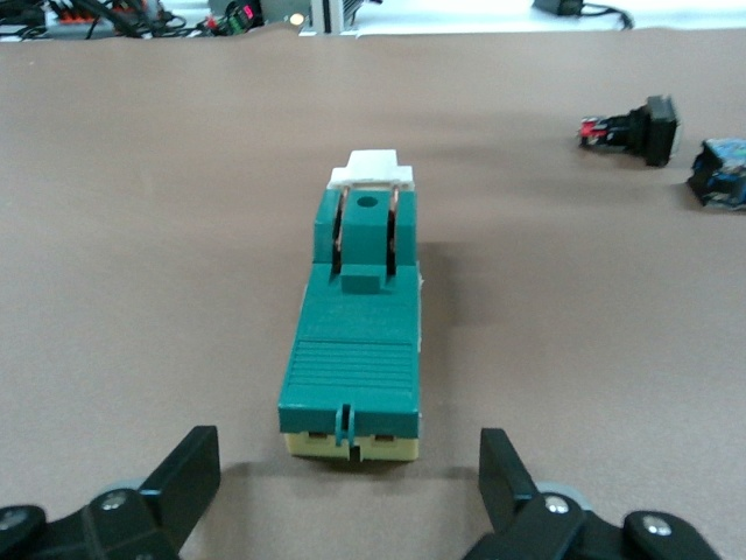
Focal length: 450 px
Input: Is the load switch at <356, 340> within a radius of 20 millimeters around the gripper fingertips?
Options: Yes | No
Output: No
